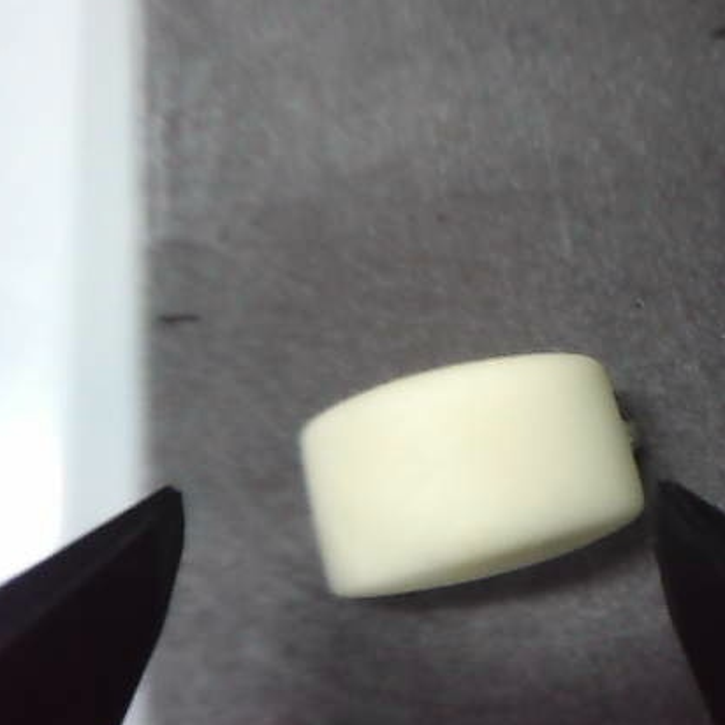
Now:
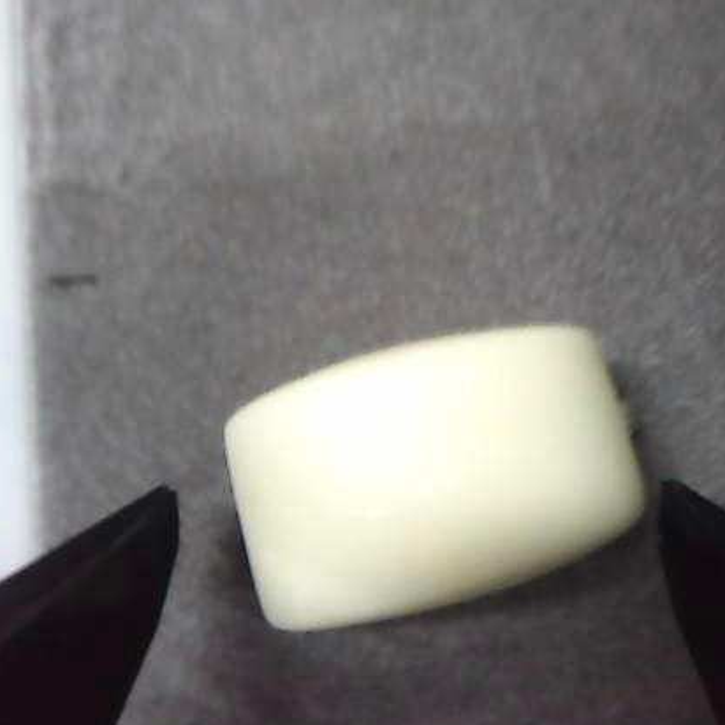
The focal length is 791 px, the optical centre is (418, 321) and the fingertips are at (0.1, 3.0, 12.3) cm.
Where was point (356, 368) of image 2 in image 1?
[397, 387]
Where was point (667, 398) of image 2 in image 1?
[669, 422]
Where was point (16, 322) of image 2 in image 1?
[131, 352]
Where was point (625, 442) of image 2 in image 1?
[626, 454]
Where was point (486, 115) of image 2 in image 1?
[518, 186]
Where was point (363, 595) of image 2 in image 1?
[404, 568]
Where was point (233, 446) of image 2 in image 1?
[302, 454]
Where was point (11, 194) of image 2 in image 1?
[130, 249]
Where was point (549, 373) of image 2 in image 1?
[557, 392]
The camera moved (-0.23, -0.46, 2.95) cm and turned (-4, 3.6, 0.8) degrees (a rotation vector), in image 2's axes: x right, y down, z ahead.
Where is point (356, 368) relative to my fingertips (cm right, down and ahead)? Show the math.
Same point in image 1: (397, 387)
Lens distortion: small
Corrected for the turn = (397, 387) rotated by (4, -3.6, -0.8) degrees = (348, 332)
Parallax in y = 332 − 368 = -36 px
Pixels from centre = 332 − 321 = 11 px
Depth = (focal length × move down − pixels from centre × move ahead) ÷ parallax = (791 × (-0.46) − 11 × 2.95) ÷ (-36) = (-363.86 − 32.45) ÷ (-36) = -396.31 ÷ (-36) = 11.0 cm
Right of the camera = (x − centre x) × depth ÷ focal length = (356 − 418) × 11.0 ÷ 791 = -0.9 cm
Down from the camera = (y − centre y) × depth ÷ focal length = (368 − 321) × 11.0 ÷ 791 = 0.7 cm
Offset = (right, down, depth) − fingertips = (-0.9, 0.7, 11.0) − (0.1, 3.0, 12.3) = (-1.0, -2.3, -1.3) cm
If I closed now, would that point be between the fingertips? no
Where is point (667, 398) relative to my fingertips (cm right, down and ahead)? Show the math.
Same point in image 1: (669, 422)
Lens distortion: small
Corrected for the turn = (669, 422) rotated by (4, -3.6, -0.8) degrees = (615, 362)
Parallax in x = 615 − 667 = -52 px
Pixels from centre = 615 − 418 = 197 px
Depth = (focal length × move right − pixels from centre × move ahead) ÷ parallax = (791 × (-0.23) − 197 × 2.95) ÷ (-52) = (-181.93 − 581.15) ÷ (-52) = -763.08 ÷ (-52) = 14.7 cm
Right of the camera = (x − centre x) × depth ÷ focal length = (667 − 418) × 14.7 ÷ 791 = 4.6 cm
Down from the camera = (y − centre y) × depth ÷ focal length = (398 − 321) × 14.7 ÷ 791 = 1.4 cm
Offset = (right, down, depth) − fingertips = (4.6, 1.4, 14.7) − (0.1, 3.0, 12.3) = (4.5, -1.6, 2.4) cm
If I closed now, would that point be between the fingertips? no
